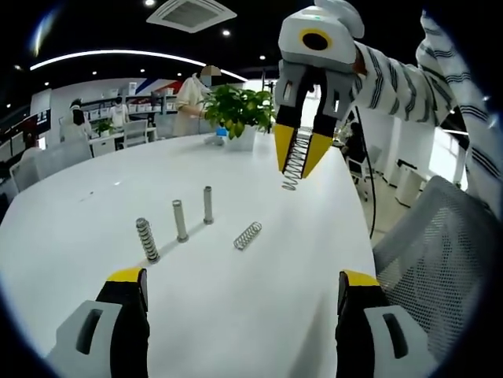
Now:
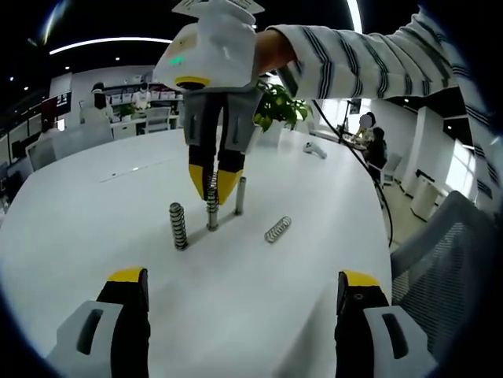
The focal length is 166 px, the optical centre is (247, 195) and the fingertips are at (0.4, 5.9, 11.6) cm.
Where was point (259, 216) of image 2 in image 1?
[230, 223]
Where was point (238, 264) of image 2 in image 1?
[208, 272]
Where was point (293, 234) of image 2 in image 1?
[265, 239]
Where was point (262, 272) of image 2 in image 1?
[232, 278]
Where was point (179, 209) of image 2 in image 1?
[145, 223]
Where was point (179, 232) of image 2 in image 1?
[149, 246]
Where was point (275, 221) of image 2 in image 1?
[245, 228]
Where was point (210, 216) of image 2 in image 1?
[179, 228]
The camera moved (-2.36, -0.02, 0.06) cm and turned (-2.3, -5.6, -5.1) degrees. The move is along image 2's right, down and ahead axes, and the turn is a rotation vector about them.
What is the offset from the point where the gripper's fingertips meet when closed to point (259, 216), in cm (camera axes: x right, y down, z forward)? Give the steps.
Match in image 1: (230, 223)
Lens distortion: small
Corrected for the turn = (230, 223) rotated by (2.3, 5.6, 5.1) degrees = (244, 215)
Shift in x = 244 - 259 = -15 px
Pixels from centre = 244 - 247 = -3 px
Depth = (focal length × move right - pixels from centre × move ahead) / shift = (166 × (-2.36) - (-3) × 0.06) / (-15) = (-391.76 - (-0.18)) / (-15) = -391.58 / (-15) = 26.1 cm
Right of the camera ≈ 2.0 cm
Down from the camera ≈ 3.2 cm
From the fingertips = (right, down, depth) - fingertips = (2.0, 3.2, 26.1) - (0.4, 5.9, 11.6) = (1.6, -2.7, 14.5) cm
Would the fingertips close on that exact spot? no
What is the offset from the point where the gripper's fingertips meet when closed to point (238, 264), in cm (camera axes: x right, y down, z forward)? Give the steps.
Match in image 1: (208, 272)
Lens distortion: too large to triangulate
Depth ≈ 17.4 cm
Right of the camera ≈ -1.0 cm
Down from the camera ≈ 7.6 cm
From the fingertips = (right, down, depth) - fingertips = (-1.0, 7.6, 17.4) - (0.4, 5.9, 11.6) = (-1.4, 1.7, 5.8) cm
Would the fingertips close on that exact spot? no
